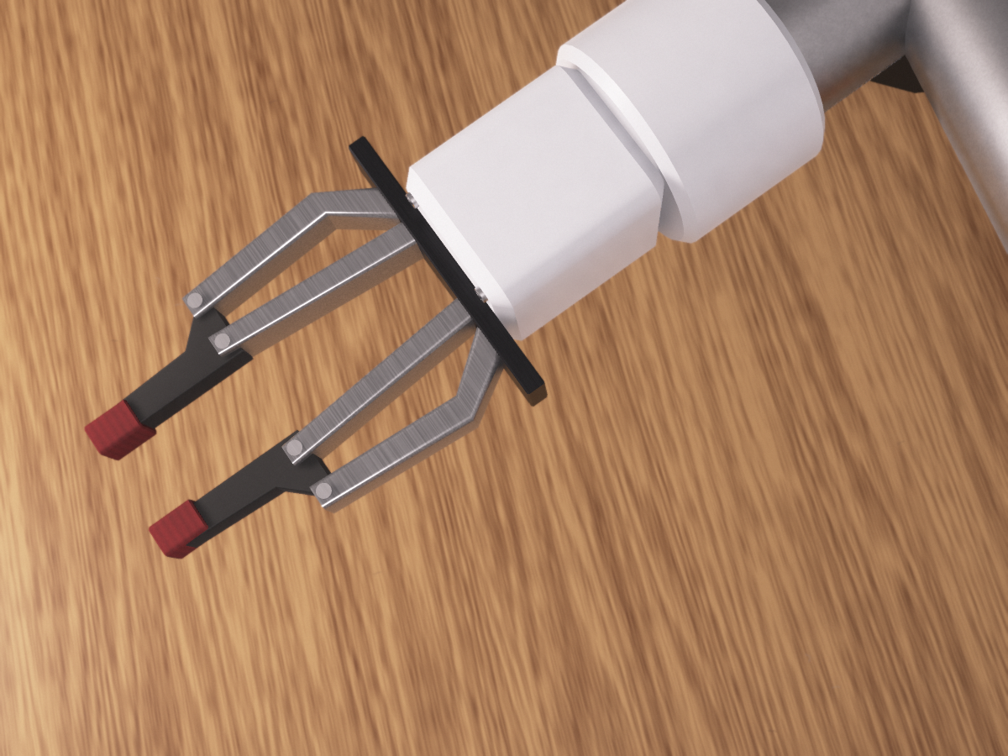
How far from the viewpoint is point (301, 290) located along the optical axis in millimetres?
380

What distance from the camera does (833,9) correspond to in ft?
1.21

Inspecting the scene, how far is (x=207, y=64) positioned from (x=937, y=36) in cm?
43.5

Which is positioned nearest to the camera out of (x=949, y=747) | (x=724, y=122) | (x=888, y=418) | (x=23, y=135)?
(x=724, y=122)

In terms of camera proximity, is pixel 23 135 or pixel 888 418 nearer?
pixel 888 418

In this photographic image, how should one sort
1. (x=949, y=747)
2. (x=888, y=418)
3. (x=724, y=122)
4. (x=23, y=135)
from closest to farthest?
(x=724, y=122), (x=949, y=747), (x=888, y=418), (x=23, y=135)

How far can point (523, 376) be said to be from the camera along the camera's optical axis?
1.210ft

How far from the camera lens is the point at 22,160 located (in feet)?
2.22

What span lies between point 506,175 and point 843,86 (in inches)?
4.12

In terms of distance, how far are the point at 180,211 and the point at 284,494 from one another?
0.16 m

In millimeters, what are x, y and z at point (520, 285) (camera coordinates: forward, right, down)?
(358, 4, -25)

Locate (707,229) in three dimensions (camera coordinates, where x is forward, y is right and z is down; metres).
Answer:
(0.384, 0.059, -0.043)

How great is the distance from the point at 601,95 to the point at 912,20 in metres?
0.09

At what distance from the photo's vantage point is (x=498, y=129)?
0.36 metres

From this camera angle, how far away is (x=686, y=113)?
0.36 meters

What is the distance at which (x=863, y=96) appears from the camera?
68.6cm

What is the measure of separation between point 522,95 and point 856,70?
3.86 inches

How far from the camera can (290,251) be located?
0.39 m

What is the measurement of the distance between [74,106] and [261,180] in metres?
0.11

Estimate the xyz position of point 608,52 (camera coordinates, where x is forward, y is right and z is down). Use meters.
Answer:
(0.363, 0.029, -0.090)

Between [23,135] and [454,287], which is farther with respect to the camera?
[23,135]

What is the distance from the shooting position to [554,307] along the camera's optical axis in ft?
1.29
